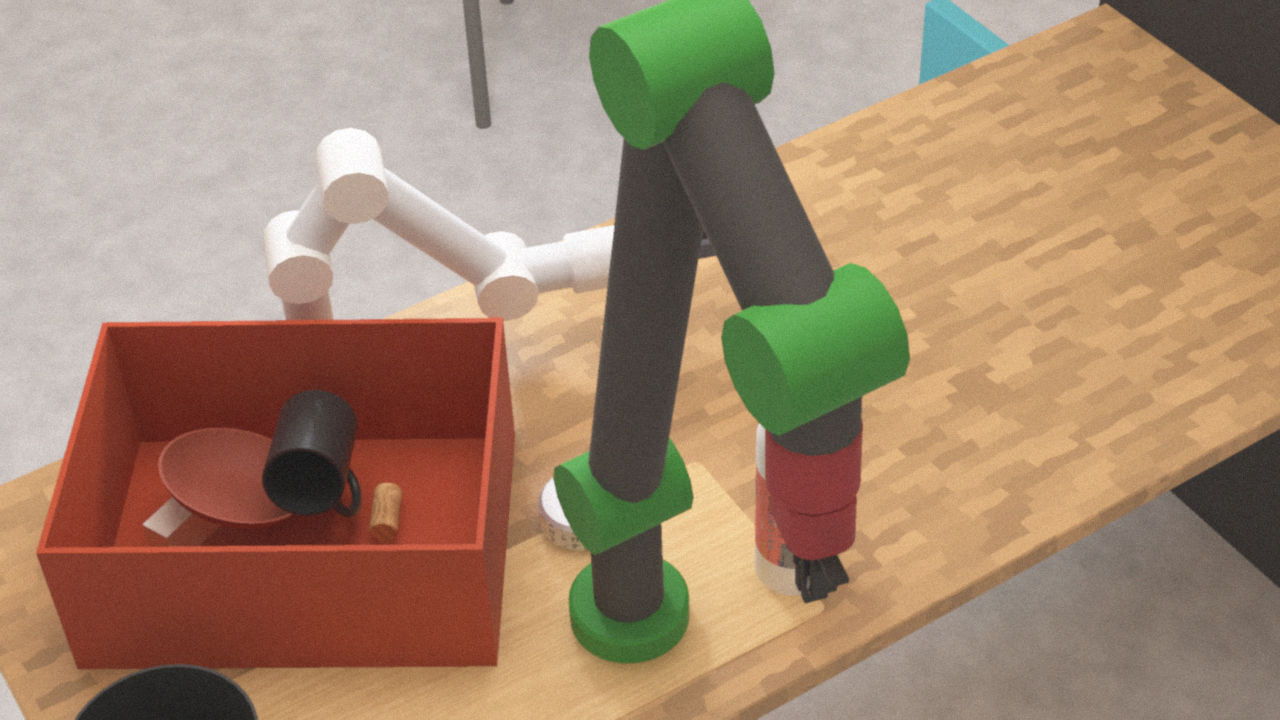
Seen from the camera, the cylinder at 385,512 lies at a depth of two hundred seven centimetres.
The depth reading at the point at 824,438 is one hundred forty-three centimetres.
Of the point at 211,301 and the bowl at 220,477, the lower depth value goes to the bowl at 220,477.
